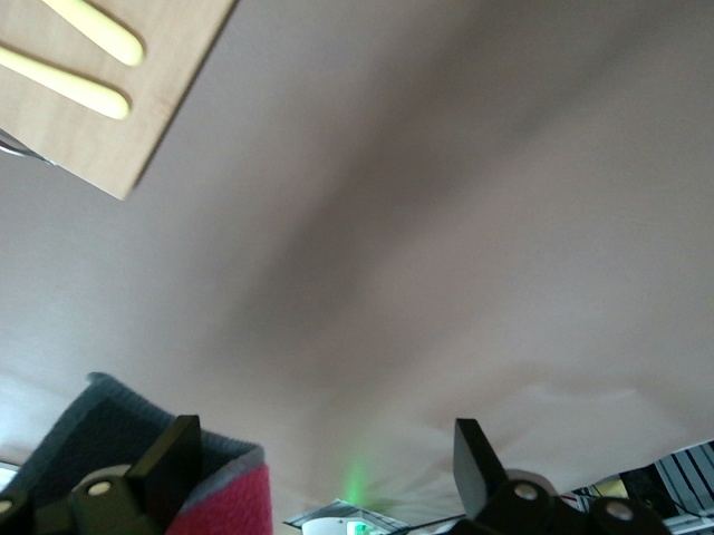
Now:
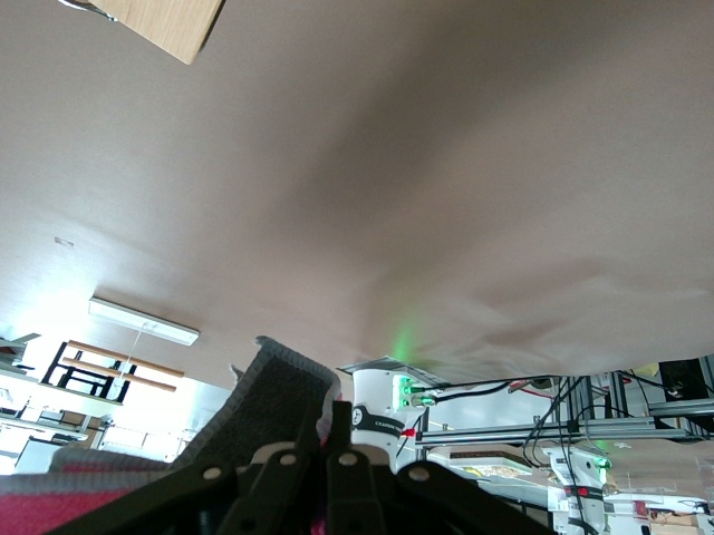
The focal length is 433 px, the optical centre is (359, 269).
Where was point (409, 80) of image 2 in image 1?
[329, 208]
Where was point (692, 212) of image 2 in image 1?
[598, 313]
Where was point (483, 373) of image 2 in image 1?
[443, 509]
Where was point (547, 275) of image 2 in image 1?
[486, 388]
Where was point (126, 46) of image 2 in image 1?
[62, 186]
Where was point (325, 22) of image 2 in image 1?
[249, 162]
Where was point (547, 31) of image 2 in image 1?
[439, 164]
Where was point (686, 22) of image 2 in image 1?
[544, 156]
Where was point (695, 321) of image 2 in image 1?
[635, 423]
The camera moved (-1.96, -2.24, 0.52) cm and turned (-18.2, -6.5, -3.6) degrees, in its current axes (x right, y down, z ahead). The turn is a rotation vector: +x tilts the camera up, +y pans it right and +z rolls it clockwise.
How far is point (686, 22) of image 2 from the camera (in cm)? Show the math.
In image 1: (544, 156)
Lens distortion: small
Without the rotation = (544, 156) rotated by (18.2, 6.5, 3.6) degrees = (653, -7)
Parallax in x = 653 − 686 = -33 px
Pixels from centre = 653 − 359 = 294 px
Depth = (focal length × move right − pixels from centre × move ahead) / parallax = (433 × (-1.96) − 294 × 0.52) / (-33) = (-848.68 − 152.88) / (-33) = -1001.56 / (-33) = 30.4 cm
